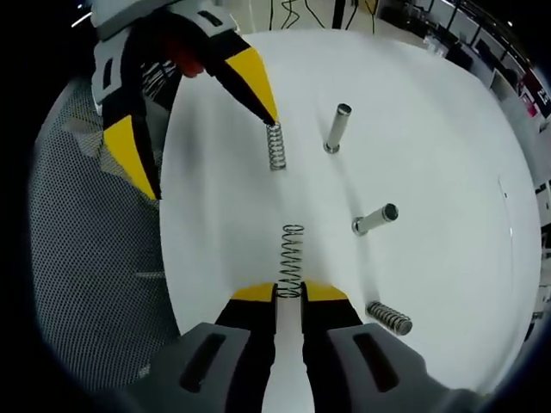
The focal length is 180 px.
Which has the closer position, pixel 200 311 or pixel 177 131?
pixel 200 311

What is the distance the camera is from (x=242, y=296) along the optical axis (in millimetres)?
88

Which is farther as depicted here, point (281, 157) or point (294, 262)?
point (281, 157)

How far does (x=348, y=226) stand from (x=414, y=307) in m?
0.122

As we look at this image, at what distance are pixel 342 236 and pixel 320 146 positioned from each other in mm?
95

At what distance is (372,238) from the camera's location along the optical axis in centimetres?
15.5

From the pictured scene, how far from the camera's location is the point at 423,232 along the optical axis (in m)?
0.152

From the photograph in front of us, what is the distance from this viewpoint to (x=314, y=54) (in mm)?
241

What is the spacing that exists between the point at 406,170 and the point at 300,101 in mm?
156

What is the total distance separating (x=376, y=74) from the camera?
0.225m

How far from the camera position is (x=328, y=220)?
0.162m

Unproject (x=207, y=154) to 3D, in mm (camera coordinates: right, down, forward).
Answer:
(-85, -56, 188)

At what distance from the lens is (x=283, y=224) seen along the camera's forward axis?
0.163 m

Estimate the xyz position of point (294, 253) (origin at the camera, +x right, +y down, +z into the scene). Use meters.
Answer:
(0.010, 0.043, 0.155)

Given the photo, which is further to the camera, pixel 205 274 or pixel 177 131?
pixel 177 131

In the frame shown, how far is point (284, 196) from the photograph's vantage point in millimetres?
170

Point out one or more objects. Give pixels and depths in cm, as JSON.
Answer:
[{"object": "fitted spring", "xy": [387, 316], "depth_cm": 10.4}]
